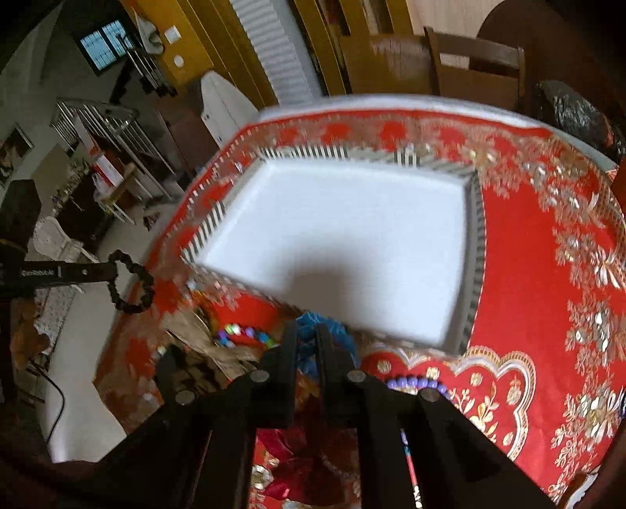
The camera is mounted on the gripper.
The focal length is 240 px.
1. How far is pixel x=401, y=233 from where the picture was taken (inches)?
9.8 in.
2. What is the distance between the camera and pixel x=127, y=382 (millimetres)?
262 mm.
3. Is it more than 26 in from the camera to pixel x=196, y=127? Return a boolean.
True
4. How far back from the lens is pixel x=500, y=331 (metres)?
0.164 m.
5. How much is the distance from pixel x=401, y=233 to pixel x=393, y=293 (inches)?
2.9 in.
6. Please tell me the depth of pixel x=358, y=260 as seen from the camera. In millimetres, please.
250 mm.
